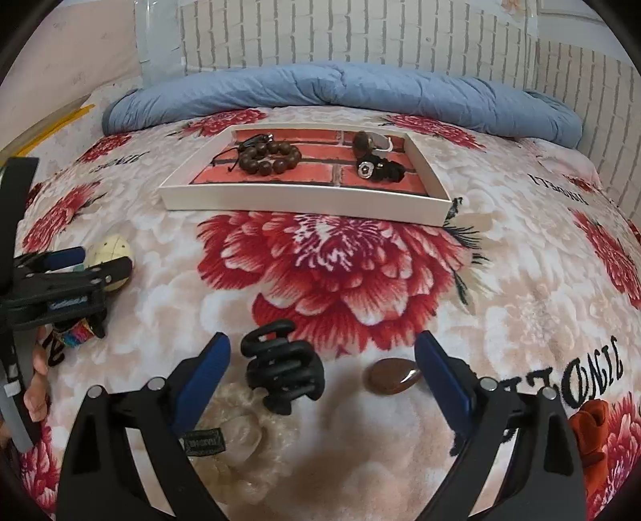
(1) Depth of the rolled blue quilt located at 341,96 from the viewer? Give it in millimetres.
Solution: 618
(2) Tell me: the brown polished stone located at 395,377 or the flowered blanket located at 341,273, which is nearer the camera?
Solution: brown polished stone
(3) From the camera, how far is the surface at 196,301? Give it in millimetres.
Solution: 176
(4) Less than 100 millimetres between the lens and the white tray located at 305,206?
Solution: no
(5) Order the surface at 371,55 and the surface at 269,153 by distance to the camera: which is closest?
Solution: surface at 269,153
(6) From where the camera is, is the surface at 311,98 the more distant one compared to the surface at 377,335?
Solution: yes
